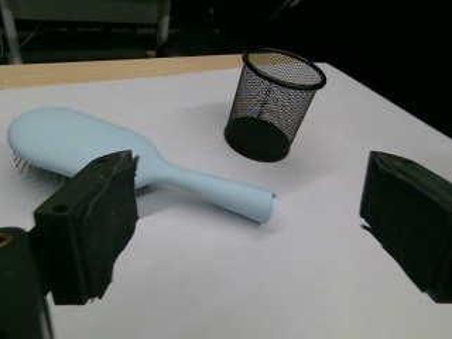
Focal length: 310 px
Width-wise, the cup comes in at 7.4 cm.
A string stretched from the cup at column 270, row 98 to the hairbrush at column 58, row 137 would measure 18.9 cm.
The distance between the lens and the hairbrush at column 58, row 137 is 23.6 cm.
